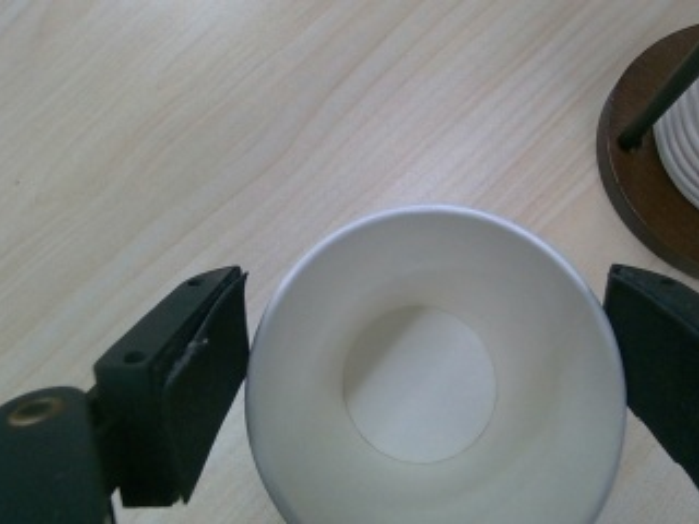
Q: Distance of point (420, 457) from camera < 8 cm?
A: No.
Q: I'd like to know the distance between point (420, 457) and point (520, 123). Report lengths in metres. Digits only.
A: 0.132
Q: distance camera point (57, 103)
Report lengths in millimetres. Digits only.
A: 212
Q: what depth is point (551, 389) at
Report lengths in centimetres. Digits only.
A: 10.0
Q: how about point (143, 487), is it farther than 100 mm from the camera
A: No.
